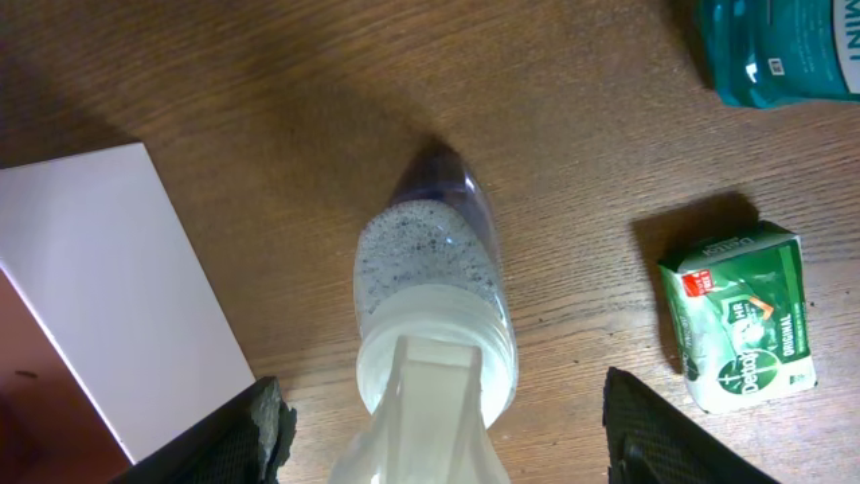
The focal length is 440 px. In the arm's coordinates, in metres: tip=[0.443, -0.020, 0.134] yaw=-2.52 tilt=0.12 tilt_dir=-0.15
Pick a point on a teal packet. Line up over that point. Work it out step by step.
Teal packet: pixel (788, 49)
Where the gripper would land: (451, 217)
Gap right in the image ≈ 0.110 m
Gap up in the image ≈ 0.076 m
Image right, in the arm's axes = (cos(yaw), sin(yaw)) = (cos(-2.52), sin(-2.52)) = (-0.813, -0.582)
Image up, in the arm's axes = (-sin(yaw), cos(yaw)) = (0.582, -0.813)
Move = gap right * image right + gap up * image up = 0.110 * (-0.813, -0.582) + 0.076 * (0.582, -0.813) = (-0.045, -0.126) m
Target = tip + move = (0.443, -0.020) + (-0.045, -0.126) = (0.398, -0.146) m
Length of the move = sqrt((-0.045)^2 + (-0.126)^2) = 0.134 m
Lined up before the move (within 0.02 m)? 0.134 >= 0.02, so no
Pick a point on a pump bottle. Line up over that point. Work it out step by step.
Pump bottle: pixel (430, 269)
Where the gripper would land: (451, 217)
Gap right in the image ≈ -0.002 m
Gap up in the image ≈ 0.016 m (measured in the arm's xy plane; from this camera angle, the point appears below the landing spot)
Image right, in the arm's axes = (cos(yaw), sin(yaw)) = (cos(-2.52), sin(-2.52)) = (-0.813, -0.582)
Image up, in the arm's axes = (-sin(yaw), cos(yaw)) = (0.582, -0.813)
Move = gap right * image right + gap up * image up = -0.002 * (-0.813, -0.582) + 0.016 * (0.582, -0.813) = (0.011, -0.012) m
Target = tip + move = (0.443, -0.020) + (0.011, -0.012) = (0.454, -0.032) m
Length of the move = sqrt(0.011^2 + (-0.012)^2) = 0.016 m
Lined up before the move (within 0.02 m)? 0.016 < 0.02, so yes
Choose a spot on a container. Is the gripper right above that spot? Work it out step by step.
Container: pixel (109, 281)
Where the gripper would land: (451, 217)
Gap right in the image ≈ -0.148 m
Gap up in the image ≈ -0.017 m
Image right, in the arm's axes = (cos(yaw), sin(yaw)) = (cos(-2.52), sin(-2.52)) = (-0.813, -0.582)
Image up, in the arm's axes = (-sin(yaw), cos(yaw)) = (0.582, -0.813)
Move = gap right * image right + gap up * image up = -0.148 * (-0.813, -0.582) + (-0.017) * (0.582, -0.813) = (0.110, 0.100) m
Target = tip + move = (0.443, -0.020) + (0.110, 0.100) = (0.553, 0.080) m
Length of the move = sqrt(0.110^2 + 0.100^2) = 0.149 m
Lined up (within 0.02 m)? 0.149 >= 0.02, so no
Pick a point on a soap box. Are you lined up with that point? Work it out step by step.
Soap box: pixel (739, 316)
Where the gripper would land: (451, 217)
Gap right in the image ≈ 0.134 m
Gap up in the image ≈ -0.034 m
Image right, in the arm's axes = (cos(yaw), sin(yaw)) = (cos(-2.52), sin(-2.52)) = (-0.813, -0.582)
Image up, in the arm's axes = (-sin(yaw), cos(yaw)) = (0.582, -0.813)
Move = gap right * image right + gap up * image up = 0.134 * (-0.813, -0.582) + (-0.034) * (0.582, -0.813) = (-0.129, -0.050) m
Target = tip + move = (0.443, -0.020) + (-0.129, -0.050) = (0.314, -0.070) m
Length of the move = sqrt((-0.129)^2 + (-0.050)^2) = 0.138 m
Lined up (within 0.02 m)? 0.138 >= 0.02, so no
